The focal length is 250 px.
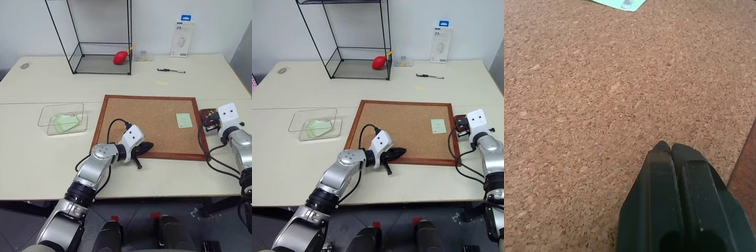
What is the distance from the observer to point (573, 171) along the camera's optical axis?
0.333 ft

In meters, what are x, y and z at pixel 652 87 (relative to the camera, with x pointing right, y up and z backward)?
(0.012, 0.020, -0.132)

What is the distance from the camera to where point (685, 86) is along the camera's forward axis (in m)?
0.132

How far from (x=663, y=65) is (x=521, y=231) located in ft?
0.346

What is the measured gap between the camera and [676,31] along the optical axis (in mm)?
167

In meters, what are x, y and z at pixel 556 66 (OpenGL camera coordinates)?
(-0.041, 0.033, -0.145)

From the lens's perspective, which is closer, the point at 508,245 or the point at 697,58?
the point at 508,245

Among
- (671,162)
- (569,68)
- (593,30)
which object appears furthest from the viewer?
(593,30)

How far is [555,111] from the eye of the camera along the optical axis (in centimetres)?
12.3

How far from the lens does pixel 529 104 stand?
0.416ft

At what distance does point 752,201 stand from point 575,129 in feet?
0.260

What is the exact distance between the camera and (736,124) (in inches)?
4.49

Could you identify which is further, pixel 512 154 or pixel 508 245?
pixel 512 154

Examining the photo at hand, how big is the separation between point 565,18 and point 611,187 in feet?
0.447

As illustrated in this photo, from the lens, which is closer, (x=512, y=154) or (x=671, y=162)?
(x=671, y=162)

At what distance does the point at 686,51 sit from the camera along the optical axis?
15.2 centimetres

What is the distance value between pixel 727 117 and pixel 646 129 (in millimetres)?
40

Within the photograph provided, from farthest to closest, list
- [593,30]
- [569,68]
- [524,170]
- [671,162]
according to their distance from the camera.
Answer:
[593,30]
[569,68]
[524,170]
[671,162]

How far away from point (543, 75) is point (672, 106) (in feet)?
0.236

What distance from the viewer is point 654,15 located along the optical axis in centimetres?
18.1

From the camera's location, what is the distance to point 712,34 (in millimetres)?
164

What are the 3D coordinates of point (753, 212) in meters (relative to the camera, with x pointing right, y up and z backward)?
(0.045, -0.032, -0.088)

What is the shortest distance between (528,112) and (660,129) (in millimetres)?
63
